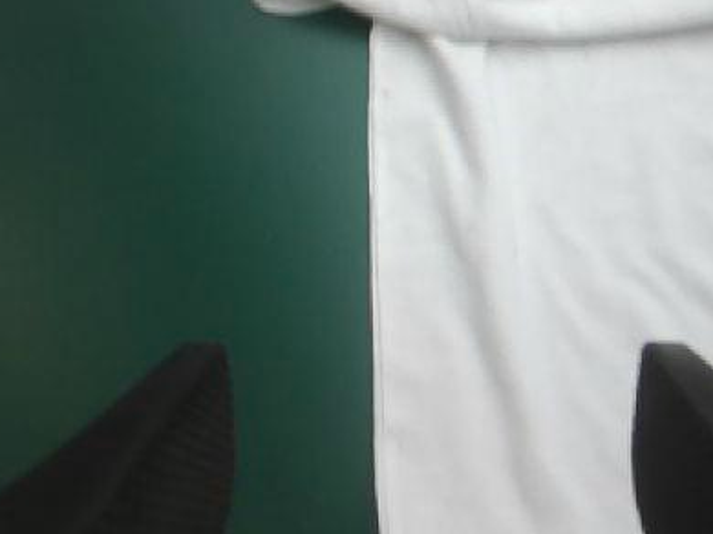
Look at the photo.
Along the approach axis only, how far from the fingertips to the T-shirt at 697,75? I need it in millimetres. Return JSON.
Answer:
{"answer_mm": 354}
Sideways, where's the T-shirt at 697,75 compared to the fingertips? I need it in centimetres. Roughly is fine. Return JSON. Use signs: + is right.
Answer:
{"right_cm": 14}
